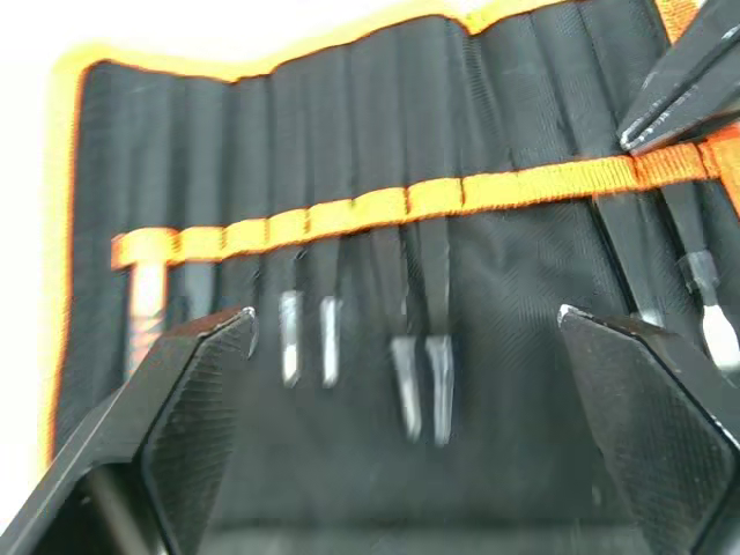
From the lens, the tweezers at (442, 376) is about 12.6 cm away.
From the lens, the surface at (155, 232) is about 14.7 cm away.
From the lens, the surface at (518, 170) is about 13.5 cm away.
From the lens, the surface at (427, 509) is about 11.9 cm away.
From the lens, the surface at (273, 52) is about 16.9 cm away.
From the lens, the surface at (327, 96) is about 15.5 cm away.
